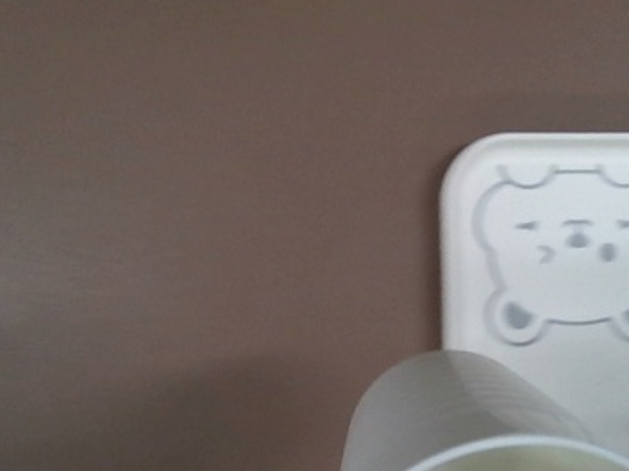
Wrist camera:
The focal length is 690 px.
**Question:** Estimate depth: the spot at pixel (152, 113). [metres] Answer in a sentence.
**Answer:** From the viewpoint of this photo, the spot at pixel (152, 113) is 0.347 m away.

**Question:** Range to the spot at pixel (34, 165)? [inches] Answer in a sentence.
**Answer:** The spot at pixel (34, 165) has a depth from the camera of 13.7 in.

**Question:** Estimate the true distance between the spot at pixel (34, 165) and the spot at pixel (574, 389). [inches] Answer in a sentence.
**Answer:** The actual distance between the spot at pixel (34, 165) and the spot at pixel (574, 389) is close to 11.2 in.

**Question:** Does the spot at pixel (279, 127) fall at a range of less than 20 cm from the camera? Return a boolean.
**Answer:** False

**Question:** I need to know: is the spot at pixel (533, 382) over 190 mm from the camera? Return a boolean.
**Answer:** True

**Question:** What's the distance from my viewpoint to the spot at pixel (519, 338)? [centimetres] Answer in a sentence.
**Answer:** Relative to the camera, the spot at pixel (519, 338) sits at a depth of 33.3 cm.

